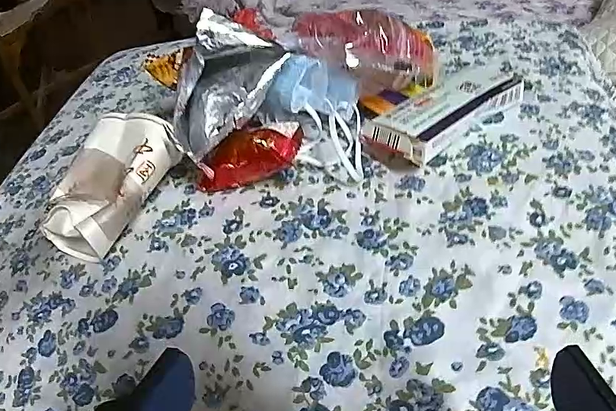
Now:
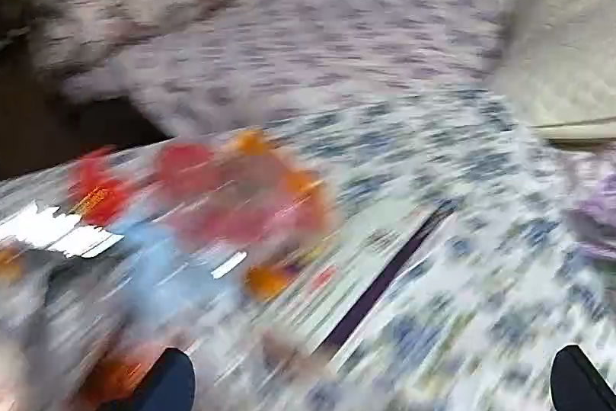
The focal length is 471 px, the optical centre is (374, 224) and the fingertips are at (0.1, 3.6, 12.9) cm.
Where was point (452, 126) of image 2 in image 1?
[536, 40]
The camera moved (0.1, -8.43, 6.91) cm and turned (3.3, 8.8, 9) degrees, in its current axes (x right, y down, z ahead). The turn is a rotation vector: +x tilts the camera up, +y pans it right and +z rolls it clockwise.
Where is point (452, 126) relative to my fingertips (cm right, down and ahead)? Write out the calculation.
Same point in image 1: (536, 40)
Lens distortion: too large to triangulate
Depth by eye: about 33.0 cm
Right of the camera: about 5.6 cm
Down from the camera: about -7.1 cm
Offset = (right, down, depth) - fingertips = (5.6, -7.1, 33.0) - (0.1, 3.6, 12.9) = (5.5, -10.7, 20.1) cm
Between the fingers? no
